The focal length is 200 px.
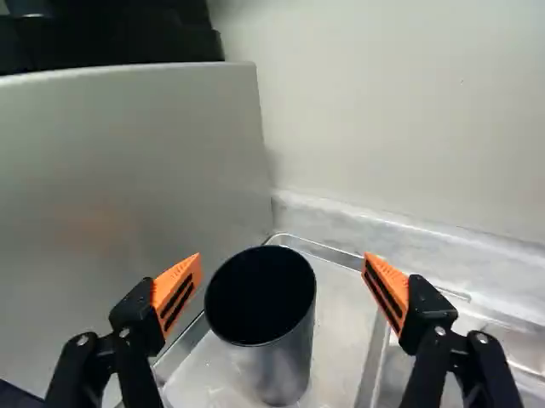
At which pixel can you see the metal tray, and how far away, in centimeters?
(339, 341), 27.4 centimeters

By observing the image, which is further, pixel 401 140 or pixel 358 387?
pixel 401 140

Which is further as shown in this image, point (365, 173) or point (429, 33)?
point (365, 173)

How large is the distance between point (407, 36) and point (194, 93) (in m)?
0.253

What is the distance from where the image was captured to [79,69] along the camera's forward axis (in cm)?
13.3

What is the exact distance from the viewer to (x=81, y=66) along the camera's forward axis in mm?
150

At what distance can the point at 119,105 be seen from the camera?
6.12 inches

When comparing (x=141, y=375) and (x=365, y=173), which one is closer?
(x=141, y=375)

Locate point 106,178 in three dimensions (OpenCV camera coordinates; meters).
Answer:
(-0.137, -0.027, 0.159)

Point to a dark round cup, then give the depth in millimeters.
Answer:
[285, 365], 153 millimeters

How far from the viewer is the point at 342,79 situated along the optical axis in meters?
0.289

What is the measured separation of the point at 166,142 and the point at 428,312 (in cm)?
23.6

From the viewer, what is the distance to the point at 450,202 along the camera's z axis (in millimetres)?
300

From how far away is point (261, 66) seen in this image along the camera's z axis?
33.6 cm

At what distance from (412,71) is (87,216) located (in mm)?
370

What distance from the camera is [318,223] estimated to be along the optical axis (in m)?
0.405

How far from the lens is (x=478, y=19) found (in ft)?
0.651

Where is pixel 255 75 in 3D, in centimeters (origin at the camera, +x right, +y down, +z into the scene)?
(-3.3, -18.4, 27.3)

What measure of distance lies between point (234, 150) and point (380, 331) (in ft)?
1.023
